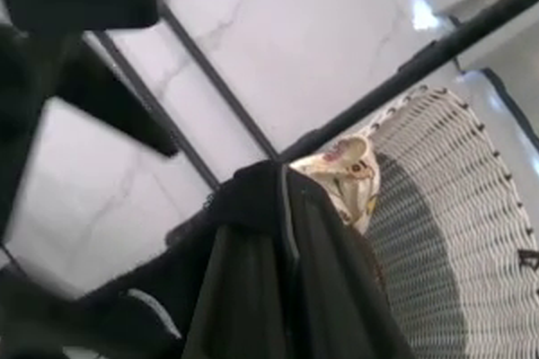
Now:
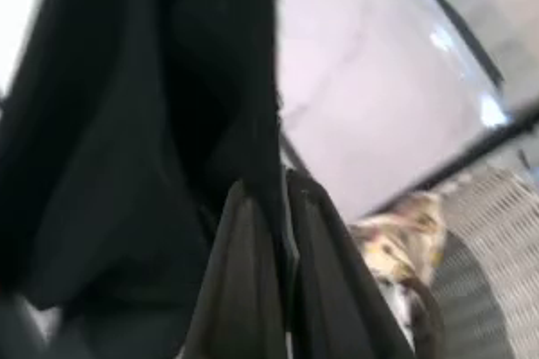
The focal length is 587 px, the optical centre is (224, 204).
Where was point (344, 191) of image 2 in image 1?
[274, 115]
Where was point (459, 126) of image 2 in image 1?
[390, 33]
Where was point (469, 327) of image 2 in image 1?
[408, 249]
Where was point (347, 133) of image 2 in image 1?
[274, 50]
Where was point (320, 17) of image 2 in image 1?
out of view
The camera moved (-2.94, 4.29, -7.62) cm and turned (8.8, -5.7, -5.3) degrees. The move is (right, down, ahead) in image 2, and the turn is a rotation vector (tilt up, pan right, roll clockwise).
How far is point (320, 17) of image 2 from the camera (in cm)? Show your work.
Match in image 1: out of view, so can't triangulate
Depth ~ 143.1 cm
